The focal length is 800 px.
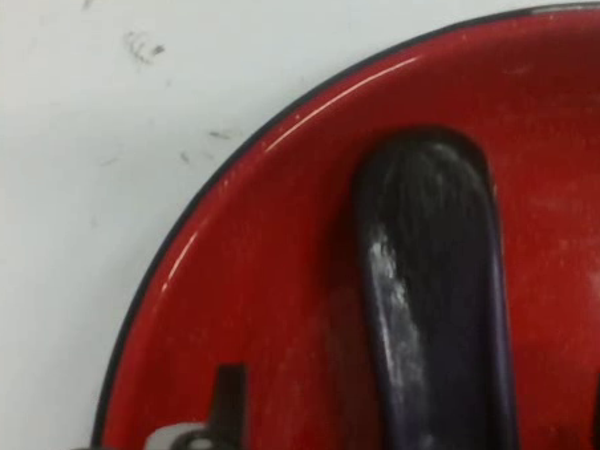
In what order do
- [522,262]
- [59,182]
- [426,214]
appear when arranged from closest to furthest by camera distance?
1. [426,214]
2. [522,262]
3. [59,182]

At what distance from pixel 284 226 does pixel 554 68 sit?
88 millimetres

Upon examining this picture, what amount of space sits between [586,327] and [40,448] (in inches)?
6.37

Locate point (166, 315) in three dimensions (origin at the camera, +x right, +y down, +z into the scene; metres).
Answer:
(-0.037, 0.025, 0.224)

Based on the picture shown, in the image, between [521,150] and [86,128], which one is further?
[86,128]

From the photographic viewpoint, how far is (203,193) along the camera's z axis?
22.9cm

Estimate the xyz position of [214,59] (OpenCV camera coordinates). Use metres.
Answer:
(-0.030, -0.057, 0.279)

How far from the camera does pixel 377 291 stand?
0.203 metres

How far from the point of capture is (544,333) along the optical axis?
225 mm

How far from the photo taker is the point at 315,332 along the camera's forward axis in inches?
9.26

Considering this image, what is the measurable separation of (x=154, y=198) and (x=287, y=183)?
2.05 inches

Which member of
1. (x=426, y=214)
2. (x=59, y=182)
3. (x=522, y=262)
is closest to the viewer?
(x=426, y=214)

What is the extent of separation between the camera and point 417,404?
19.1 cm

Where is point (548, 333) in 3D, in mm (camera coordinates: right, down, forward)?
(69, 30, 225)

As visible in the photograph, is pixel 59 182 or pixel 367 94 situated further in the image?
pixel 59 182

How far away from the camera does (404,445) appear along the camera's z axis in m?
0.189

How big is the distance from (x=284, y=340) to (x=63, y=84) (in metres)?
0.126

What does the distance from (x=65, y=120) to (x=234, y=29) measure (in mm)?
67

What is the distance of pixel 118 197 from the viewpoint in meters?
0.265

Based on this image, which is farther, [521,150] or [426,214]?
[521,150]

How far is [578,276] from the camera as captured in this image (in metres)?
0.229

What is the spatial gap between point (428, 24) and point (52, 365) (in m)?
0.164

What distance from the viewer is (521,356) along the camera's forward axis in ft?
0.735
